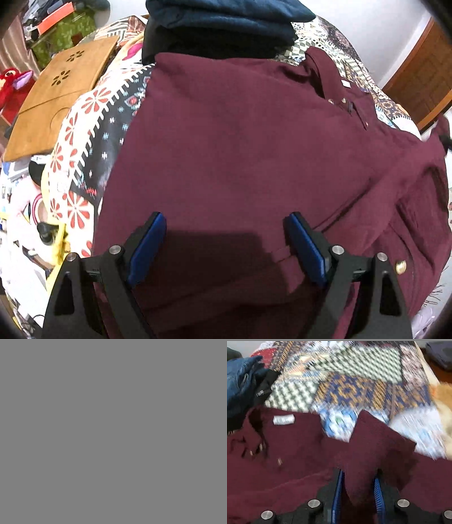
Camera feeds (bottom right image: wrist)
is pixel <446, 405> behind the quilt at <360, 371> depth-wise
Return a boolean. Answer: False
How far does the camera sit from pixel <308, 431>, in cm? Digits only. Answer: 29.0
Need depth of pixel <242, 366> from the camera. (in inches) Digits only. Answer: 14.2
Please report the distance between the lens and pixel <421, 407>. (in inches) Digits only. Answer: 9.6
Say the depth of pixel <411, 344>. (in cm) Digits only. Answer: 47.1
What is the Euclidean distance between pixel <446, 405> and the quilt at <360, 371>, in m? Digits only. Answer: 0.266
